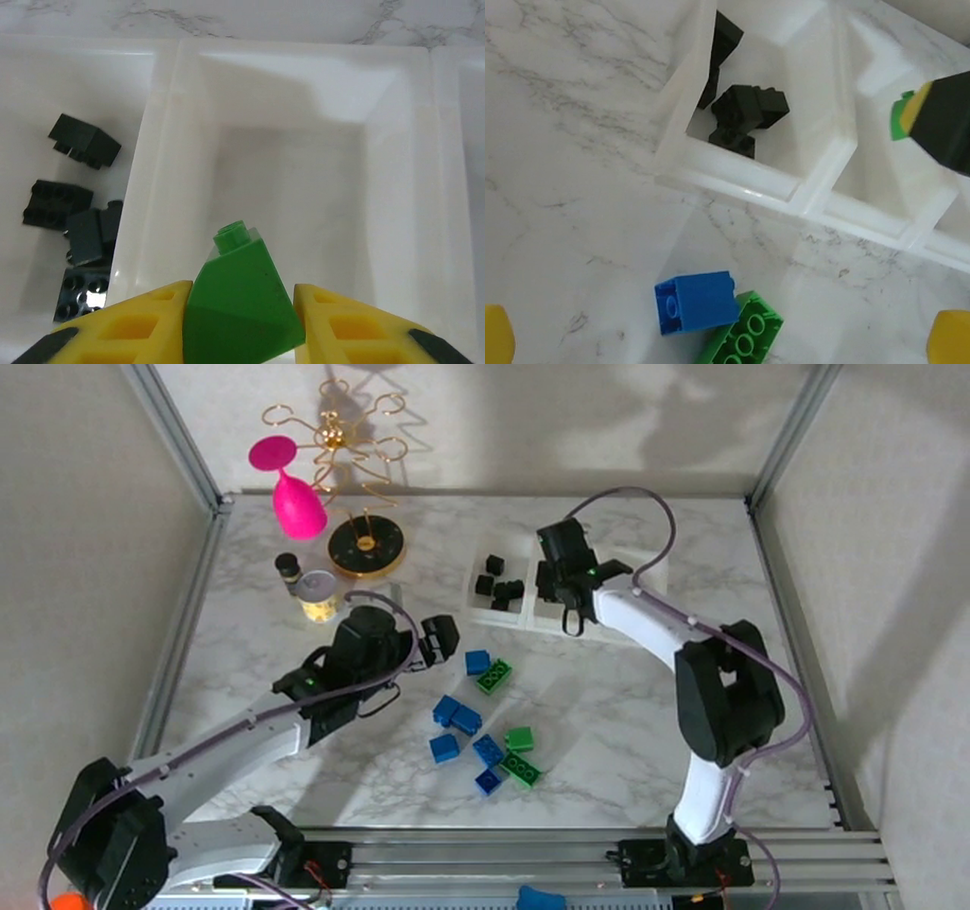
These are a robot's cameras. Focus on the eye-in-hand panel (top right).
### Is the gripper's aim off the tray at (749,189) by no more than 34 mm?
no

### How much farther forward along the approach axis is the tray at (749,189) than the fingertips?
189 mm.

